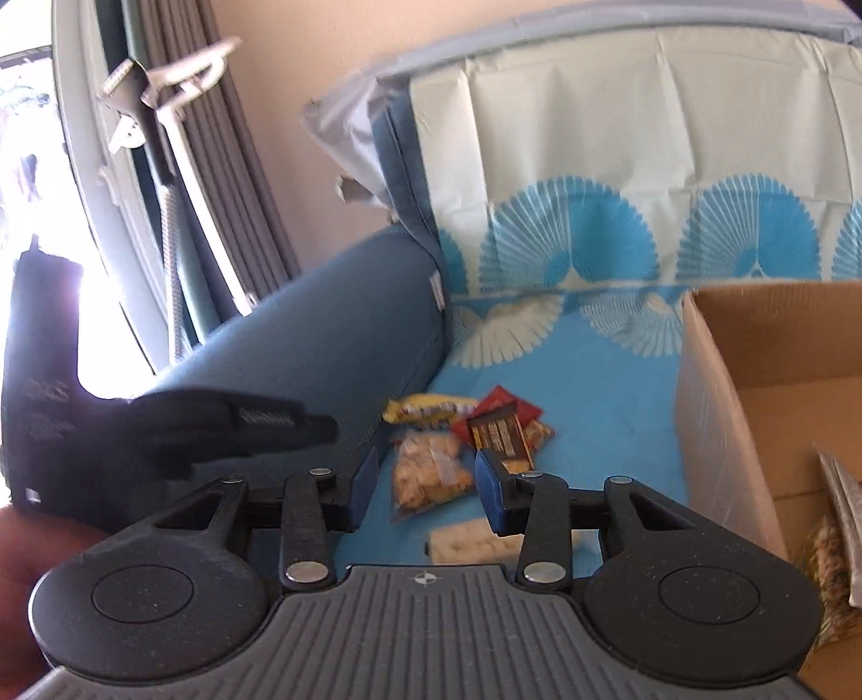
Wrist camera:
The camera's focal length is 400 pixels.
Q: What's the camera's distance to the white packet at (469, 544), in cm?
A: 26.2 centimeters
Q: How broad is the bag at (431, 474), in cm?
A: 6.6 centimeters
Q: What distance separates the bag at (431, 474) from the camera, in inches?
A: 12.9 inches
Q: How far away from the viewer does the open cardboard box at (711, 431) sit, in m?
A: 0.204 meters
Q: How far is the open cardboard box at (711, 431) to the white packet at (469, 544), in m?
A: 0.181 meters
